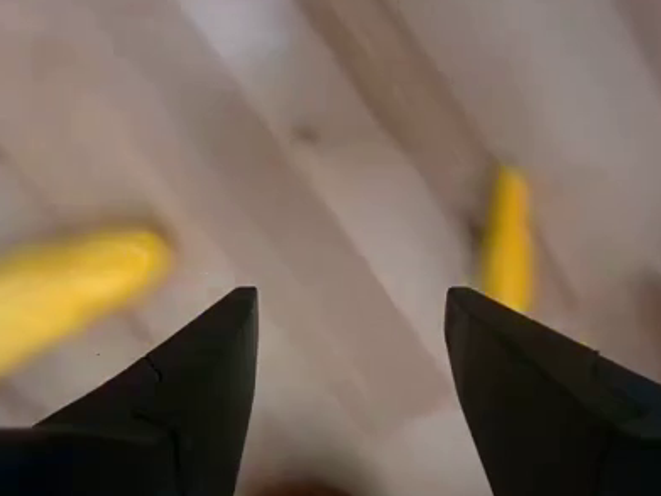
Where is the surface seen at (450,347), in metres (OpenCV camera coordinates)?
(0.025, 0.020, 0.115)

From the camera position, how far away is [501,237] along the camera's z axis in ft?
0.630

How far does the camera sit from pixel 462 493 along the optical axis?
0.254 meters

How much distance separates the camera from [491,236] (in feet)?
0.647

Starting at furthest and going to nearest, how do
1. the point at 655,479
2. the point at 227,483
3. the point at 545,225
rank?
1. the point at 545,225
2. the point at 227,483
3. the point at 655,479

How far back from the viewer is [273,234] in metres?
0.206

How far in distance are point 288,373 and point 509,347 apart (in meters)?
0.157

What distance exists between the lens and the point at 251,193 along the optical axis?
0.200 meters

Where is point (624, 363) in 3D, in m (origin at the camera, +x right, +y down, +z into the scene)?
(0.116, 0.045, 0.222)

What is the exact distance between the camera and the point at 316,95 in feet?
0.604

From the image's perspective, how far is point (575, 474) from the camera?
0.071 m

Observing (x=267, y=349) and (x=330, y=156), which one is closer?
(x=330, y=156)

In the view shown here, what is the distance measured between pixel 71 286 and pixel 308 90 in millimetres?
106

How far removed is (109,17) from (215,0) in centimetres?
3.7

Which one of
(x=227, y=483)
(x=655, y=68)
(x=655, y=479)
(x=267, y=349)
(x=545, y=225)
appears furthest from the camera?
(x=267, y=349)

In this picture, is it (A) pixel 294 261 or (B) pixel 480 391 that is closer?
(B) pixel 480 391

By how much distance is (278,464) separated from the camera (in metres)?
0.254

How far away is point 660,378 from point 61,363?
9.78 inches

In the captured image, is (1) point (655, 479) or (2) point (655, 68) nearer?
(1) point (655, 479)

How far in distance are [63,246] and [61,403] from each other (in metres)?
0.091

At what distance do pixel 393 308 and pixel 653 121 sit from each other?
0.365 ft

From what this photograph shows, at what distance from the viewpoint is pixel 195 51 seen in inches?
7.09

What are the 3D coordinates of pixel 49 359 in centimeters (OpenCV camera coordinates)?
(-12.2, 4.8, 23.6)
